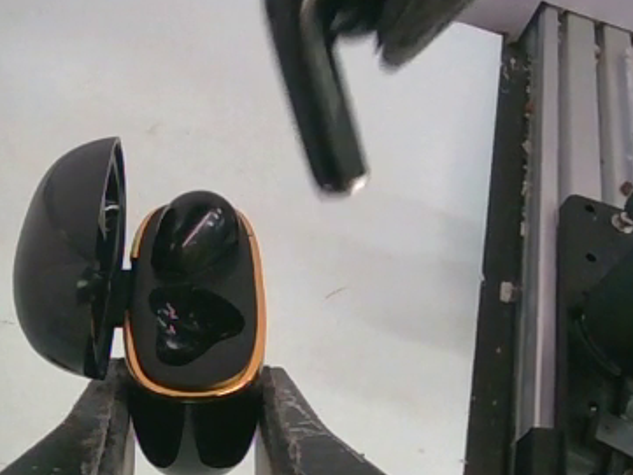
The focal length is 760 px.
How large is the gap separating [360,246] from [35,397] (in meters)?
0.197

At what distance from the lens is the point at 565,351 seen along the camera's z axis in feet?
1.353

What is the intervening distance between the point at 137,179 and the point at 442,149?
0.200 meters

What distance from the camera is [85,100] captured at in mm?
447

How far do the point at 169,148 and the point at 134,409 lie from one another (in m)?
0.337

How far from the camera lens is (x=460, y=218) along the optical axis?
0.468 metres

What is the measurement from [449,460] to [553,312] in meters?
0.114

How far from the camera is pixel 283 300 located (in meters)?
0.397

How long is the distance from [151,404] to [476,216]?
382 mm

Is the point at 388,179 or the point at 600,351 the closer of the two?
the point at 600,351

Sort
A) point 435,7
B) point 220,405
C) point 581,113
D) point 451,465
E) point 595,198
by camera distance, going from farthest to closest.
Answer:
point 581,113, point 595,198, point 451,465, point 220,405, point 435,7

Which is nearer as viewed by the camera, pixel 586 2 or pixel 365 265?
pixel 365 265

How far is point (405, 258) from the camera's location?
43.7 cm

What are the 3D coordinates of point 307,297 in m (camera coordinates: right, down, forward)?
(-0.006, 0.032, 0.402)

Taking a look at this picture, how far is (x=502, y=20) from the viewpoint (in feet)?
2.119

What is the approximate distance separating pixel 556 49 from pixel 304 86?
0.568 m

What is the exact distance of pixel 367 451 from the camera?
357 millimetres

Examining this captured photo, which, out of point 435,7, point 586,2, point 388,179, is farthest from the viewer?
point 586,2

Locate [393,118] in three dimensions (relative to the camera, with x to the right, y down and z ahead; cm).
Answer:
(4.8, -7.7, 51.1)

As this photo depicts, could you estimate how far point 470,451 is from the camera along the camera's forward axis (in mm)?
376

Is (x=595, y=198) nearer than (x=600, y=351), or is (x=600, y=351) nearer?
(x=600, y=351)

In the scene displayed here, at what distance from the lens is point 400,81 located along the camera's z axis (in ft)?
1.757

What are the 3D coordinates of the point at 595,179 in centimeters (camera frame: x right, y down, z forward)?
(17.7, -3.6, 51.8)
